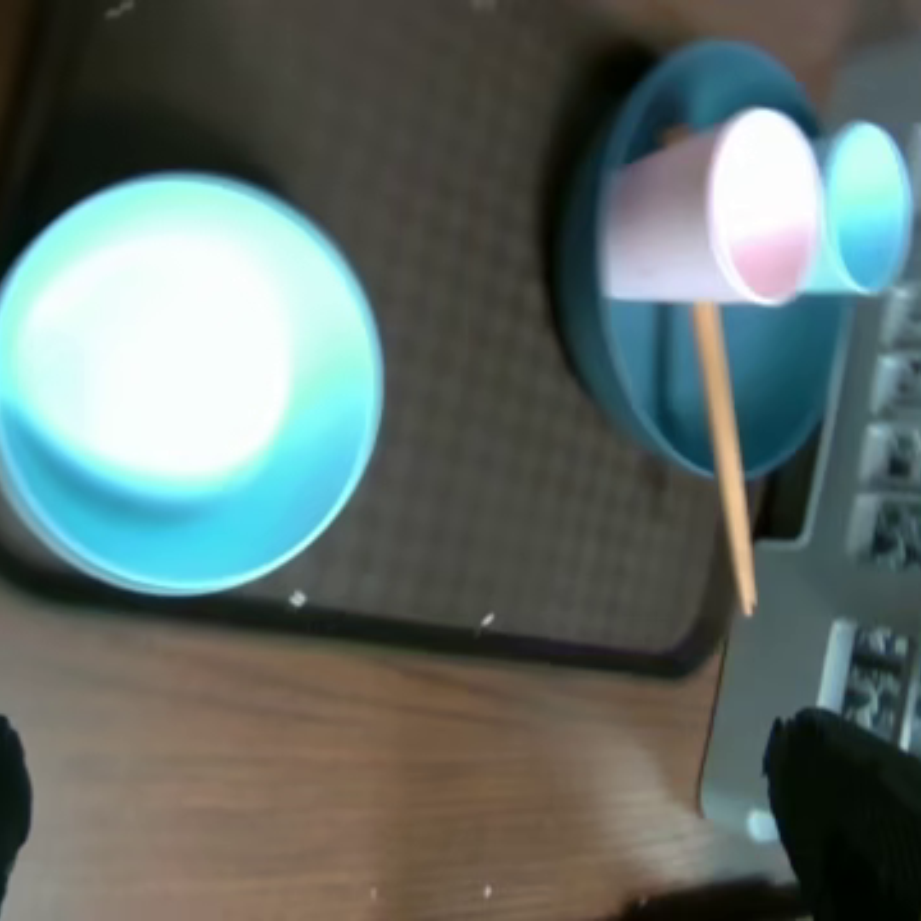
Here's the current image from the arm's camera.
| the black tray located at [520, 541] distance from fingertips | 294 mm. |
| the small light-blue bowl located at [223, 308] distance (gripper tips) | 213 mm. |
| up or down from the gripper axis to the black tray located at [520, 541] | Down. |
